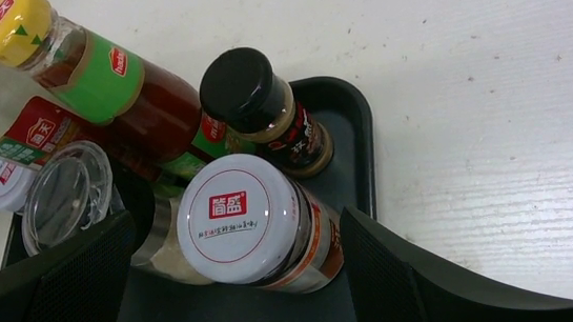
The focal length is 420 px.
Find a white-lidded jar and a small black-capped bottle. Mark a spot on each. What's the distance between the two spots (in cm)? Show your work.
White-lidded jar: pixel (253, 228), depth ≈ 18.5 cm
Small black-capped bottle: pixel (242, 94), depth ≈ 20.2 cm
Offset across the image ≈ 6.3 cm
Depth offset = 20.2 - 18.5 = 1.7 cm
Total distance = √(offset across the image² + depth offset²) = √(6.3² + 1.7²) = 6.5 cm
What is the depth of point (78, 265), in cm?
10.1
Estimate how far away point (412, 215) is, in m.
0.25
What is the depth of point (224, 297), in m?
0.29
